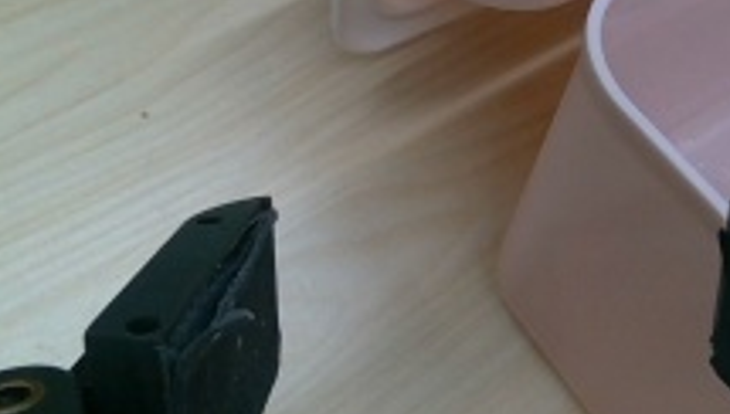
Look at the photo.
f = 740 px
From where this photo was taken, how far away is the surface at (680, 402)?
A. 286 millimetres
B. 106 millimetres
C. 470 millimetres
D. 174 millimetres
D
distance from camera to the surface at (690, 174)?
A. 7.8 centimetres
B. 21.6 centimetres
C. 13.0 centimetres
C
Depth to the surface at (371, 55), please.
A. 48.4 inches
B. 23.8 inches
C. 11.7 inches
C
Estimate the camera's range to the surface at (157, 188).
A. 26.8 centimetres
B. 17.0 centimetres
A
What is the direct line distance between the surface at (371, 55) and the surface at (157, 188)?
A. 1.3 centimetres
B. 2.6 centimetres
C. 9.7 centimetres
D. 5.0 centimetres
C
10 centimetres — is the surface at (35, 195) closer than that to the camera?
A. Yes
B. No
B
